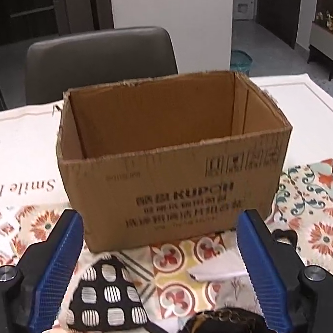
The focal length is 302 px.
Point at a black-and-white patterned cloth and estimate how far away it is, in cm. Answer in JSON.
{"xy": [107, 297], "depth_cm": 26.7}
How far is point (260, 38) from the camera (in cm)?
296.4
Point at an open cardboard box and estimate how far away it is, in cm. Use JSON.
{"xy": [173, 158], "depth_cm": 27.0}
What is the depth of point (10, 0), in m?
2.801
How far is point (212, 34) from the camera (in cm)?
145.7
